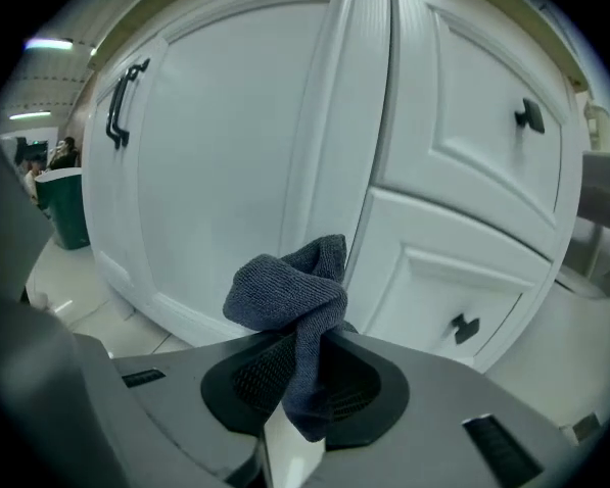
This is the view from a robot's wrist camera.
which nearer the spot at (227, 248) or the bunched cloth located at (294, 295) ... the bunched cloth located at (294, 295)
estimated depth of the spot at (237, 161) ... 9.4 cm
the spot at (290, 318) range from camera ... 8.2 cm
